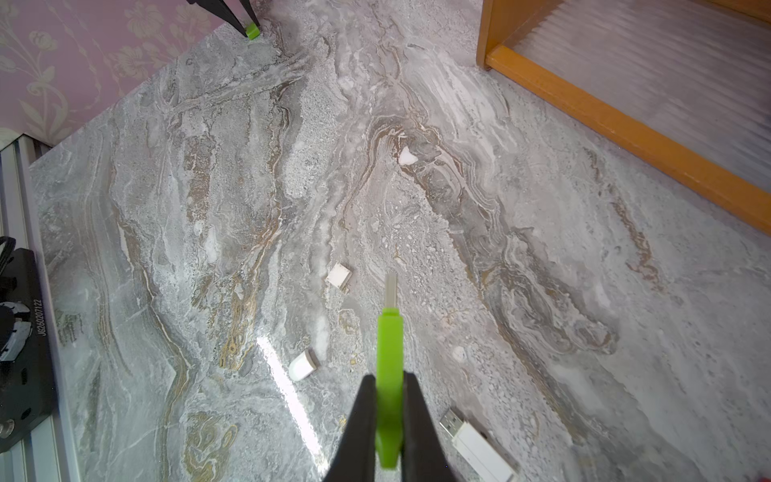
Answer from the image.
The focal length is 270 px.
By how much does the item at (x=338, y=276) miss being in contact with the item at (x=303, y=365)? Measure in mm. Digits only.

53

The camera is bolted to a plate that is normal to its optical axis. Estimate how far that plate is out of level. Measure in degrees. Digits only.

22

